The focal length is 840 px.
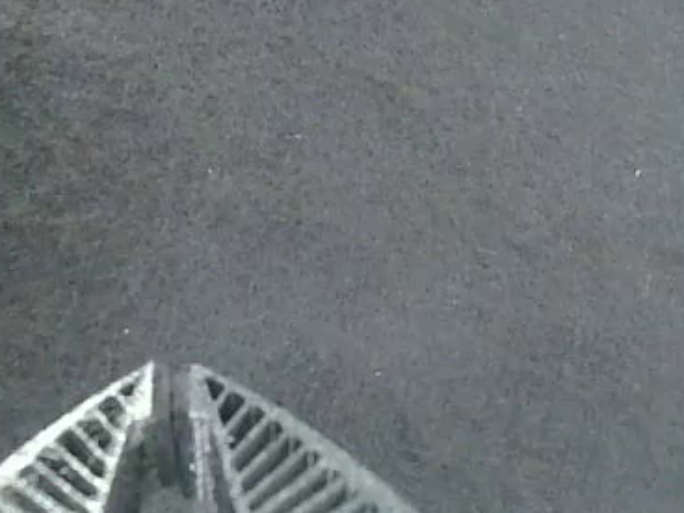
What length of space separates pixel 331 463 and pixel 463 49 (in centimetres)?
14.9

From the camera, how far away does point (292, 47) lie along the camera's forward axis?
208 mm

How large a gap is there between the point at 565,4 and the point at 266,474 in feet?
0.599

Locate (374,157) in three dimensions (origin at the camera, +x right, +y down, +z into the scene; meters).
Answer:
(0.008, -0.024, 0.207)

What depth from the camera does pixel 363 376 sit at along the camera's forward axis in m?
0.188

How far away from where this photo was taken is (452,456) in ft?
0.623

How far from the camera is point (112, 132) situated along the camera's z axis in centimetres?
18.3

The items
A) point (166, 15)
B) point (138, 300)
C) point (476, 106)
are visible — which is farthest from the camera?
point (476, 106)

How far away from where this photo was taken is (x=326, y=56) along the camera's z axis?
21.0 cm

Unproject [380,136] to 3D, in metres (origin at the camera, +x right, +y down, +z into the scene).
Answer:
(0.009, -0.029, 0.209)

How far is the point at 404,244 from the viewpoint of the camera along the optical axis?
0.202 m

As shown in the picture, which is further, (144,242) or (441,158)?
(441,158)

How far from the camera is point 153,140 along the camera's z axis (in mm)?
186

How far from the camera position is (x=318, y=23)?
0.698ft

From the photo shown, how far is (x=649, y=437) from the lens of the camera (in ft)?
0.692

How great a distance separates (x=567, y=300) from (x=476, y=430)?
0.043m

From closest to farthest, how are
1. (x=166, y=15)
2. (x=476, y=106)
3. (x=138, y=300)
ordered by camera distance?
(x=138, y=300) < (x=166, y=15) < (x=476, y=106)

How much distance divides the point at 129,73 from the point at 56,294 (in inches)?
2.16

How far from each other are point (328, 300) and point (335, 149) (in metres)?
0.038

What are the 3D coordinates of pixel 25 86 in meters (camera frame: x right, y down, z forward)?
(-0.069, -0.037, 0.178)

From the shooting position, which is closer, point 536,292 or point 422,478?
point 422,478

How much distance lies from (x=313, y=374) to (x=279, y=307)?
1.6 cm

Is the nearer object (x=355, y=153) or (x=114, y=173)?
(x=114, y=173)
